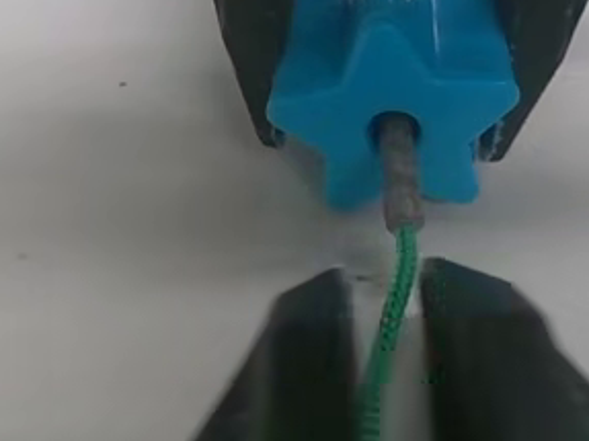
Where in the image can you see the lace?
[390, 345]

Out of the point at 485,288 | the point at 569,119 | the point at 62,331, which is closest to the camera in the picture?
the point at 485,288

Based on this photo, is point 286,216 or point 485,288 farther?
point 286,216

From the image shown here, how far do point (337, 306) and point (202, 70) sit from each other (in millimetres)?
71

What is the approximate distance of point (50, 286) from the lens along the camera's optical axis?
4.53 inches

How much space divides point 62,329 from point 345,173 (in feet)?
0.15

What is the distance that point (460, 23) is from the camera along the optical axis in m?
0.11

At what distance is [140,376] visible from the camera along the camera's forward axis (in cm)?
10.5

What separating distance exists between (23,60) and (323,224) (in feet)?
0.22

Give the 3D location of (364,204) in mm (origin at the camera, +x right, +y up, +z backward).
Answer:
(10, 2, -120)

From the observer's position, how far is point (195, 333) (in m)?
0.11

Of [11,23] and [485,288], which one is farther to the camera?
[11,23]

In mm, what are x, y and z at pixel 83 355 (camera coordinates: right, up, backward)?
(-28, -18, -107)

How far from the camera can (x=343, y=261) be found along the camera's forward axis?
11.6 centimetres

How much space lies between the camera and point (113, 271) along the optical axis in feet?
0.38

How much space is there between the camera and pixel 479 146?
0.406 feet

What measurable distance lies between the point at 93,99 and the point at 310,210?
45 millimetres

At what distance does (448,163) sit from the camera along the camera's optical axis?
0.11 meters
